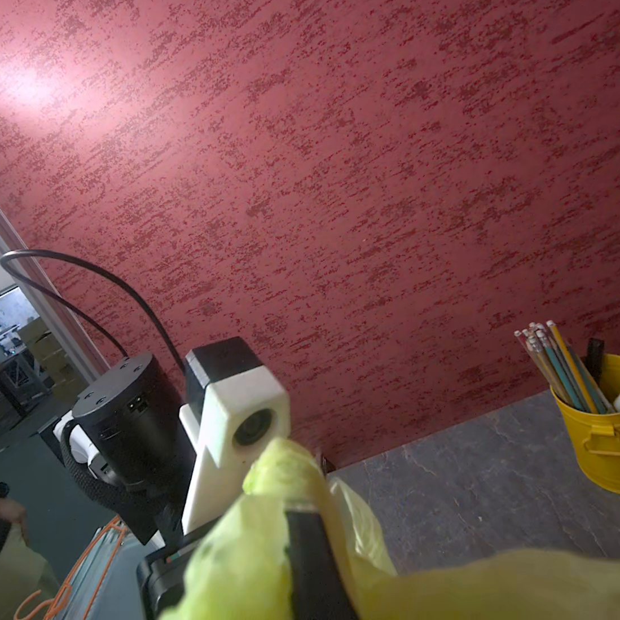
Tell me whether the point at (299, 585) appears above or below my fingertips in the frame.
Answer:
below
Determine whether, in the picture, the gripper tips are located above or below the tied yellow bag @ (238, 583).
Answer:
above
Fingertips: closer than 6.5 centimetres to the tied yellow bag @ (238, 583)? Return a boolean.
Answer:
true
